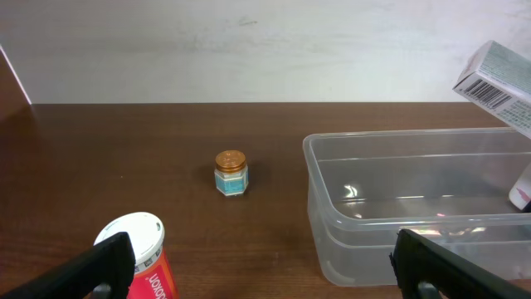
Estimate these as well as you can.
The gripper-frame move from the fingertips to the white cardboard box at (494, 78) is 16.8 cm right, 3.4 cm up and 12.8 cm forward.
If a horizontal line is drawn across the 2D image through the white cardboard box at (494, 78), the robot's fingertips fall below it.
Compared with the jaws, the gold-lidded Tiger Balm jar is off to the left.
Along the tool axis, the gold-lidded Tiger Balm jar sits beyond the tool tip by 22.1 cm.
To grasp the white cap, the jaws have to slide left.
